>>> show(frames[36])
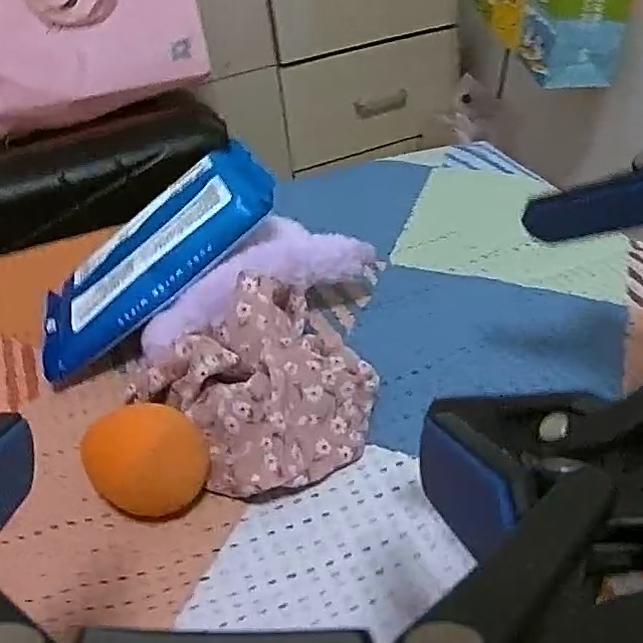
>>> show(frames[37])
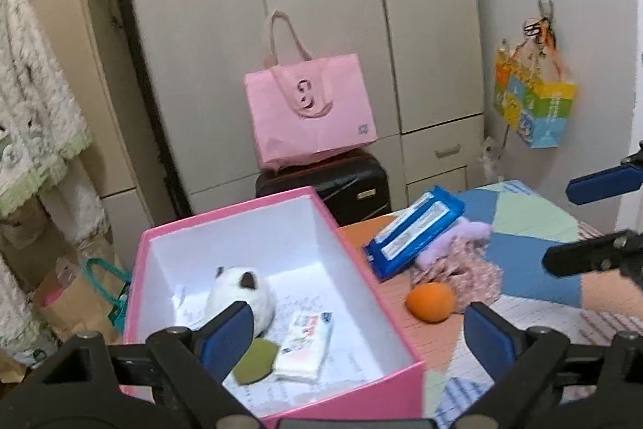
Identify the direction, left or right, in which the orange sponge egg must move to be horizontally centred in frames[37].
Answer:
left
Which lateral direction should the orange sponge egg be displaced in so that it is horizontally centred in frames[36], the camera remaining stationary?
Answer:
right
